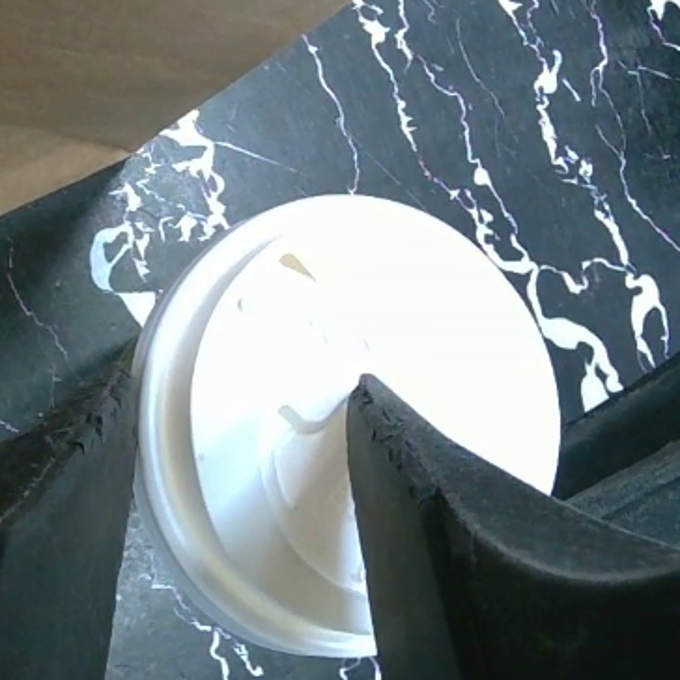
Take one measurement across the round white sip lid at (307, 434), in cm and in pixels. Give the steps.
Physical span ≈ 8.5 cm
Edge pixels: (171, 562), (491, 264)
Span in the image = √((491 - 171)² + (562 - 264)²) = 437 px
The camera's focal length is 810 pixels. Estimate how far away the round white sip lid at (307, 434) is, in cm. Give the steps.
Depth = focal length · physical span / span in the image = 810 · 8.5 / 437 = 15.8 cm
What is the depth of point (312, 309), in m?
0.149
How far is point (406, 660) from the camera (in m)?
0.093
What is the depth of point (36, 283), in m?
0.249
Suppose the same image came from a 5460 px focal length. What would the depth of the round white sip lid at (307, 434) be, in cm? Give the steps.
Depth = focal length · physical span / span in the image = 5460 · 8.5 / 437 = 106.2 cm
